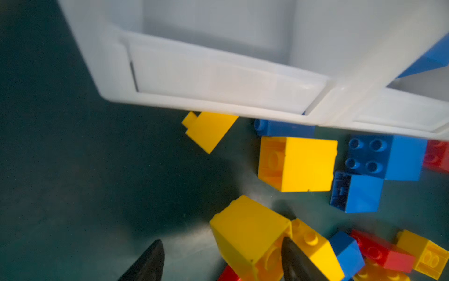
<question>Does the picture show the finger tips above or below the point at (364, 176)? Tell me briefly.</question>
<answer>In the picture, the finger tips are below the point at (364, 176).</answer>
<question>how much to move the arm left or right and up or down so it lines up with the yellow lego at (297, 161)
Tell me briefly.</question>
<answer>4.7 centimetres right and 3.8 centimetres up, roughly.</answer>
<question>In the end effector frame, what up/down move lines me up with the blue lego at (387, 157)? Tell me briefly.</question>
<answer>Offset is 3.2 centimetres up.</answer>
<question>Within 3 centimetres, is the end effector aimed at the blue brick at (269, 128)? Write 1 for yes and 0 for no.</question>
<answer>0</answer>
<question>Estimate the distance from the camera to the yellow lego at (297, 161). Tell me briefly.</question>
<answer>Depth: 9.8 centimetres.</answer>
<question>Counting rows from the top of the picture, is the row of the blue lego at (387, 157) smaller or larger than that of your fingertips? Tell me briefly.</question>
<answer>The row number is smaller for the blue lego at (387, 157).</answer>
